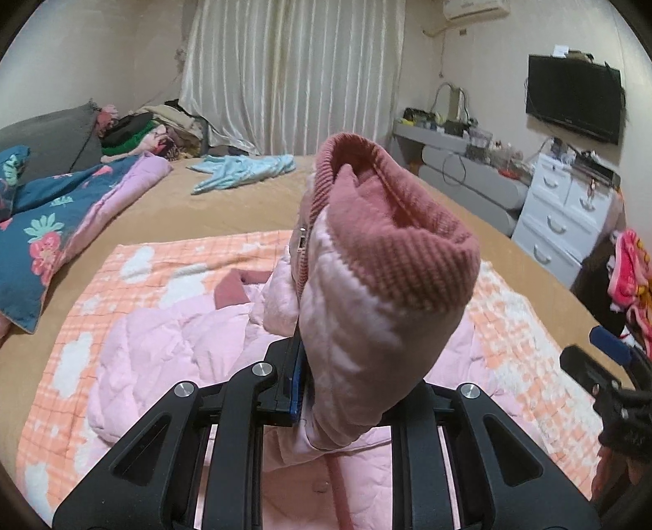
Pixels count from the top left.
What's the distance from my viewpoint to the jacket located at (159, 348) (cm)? 28.7
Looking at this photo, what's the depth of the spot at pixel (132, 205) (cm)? 78.4
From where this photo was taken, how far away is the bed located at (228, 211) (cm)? 73.0
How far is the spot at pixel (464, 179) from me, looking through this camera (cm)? 159.6
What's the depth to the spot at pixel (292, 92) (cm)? 208.0
